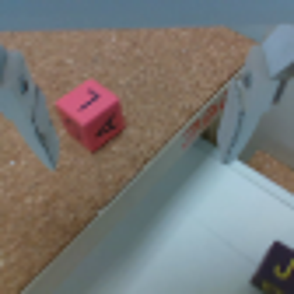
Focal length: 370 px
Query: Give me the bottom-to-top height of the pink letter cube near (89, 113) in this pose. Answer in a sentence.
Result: I'd say 37mm.
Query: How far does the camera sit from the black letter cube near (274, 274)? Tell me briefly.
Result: Roughly 317mm from the viewpoint.
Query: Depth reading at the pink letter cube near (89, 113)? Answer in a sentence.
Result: The depth is 266mm.
